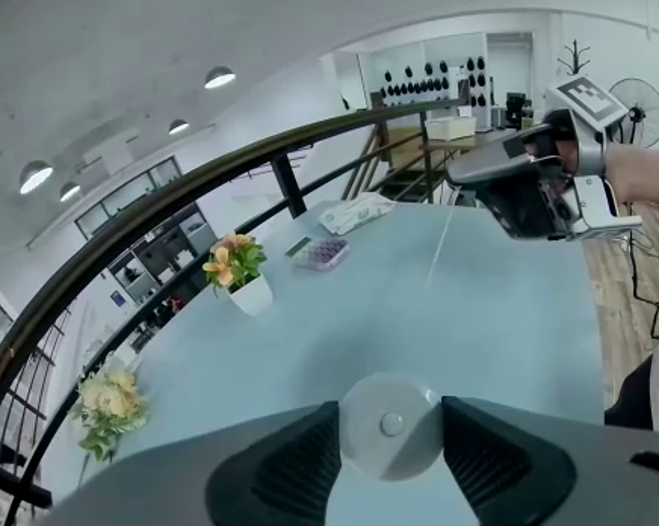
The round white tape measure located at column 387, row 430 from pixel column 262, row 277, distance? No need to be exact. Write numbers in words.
Thirty-seven centimetres

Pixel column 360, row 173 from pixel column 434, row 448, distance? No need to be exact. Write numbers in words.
Three hundred forty centimetres

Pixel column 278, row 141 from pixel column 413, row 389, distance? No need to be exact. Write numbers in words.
Eighty-eight centimetres

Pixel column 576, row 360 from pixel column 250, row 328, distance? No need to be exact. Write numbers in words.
Fifty-one centimetres

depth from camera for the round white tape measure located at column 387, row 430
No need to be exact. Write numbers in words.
Eight centimetres

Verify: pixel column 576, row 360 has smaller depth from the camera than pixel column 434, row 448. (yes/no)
No

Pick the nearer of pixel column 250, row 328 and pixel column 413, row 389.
Pixel column 413, row 389

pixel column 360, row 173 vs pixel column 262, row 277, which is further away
Pixel column 360, row 173

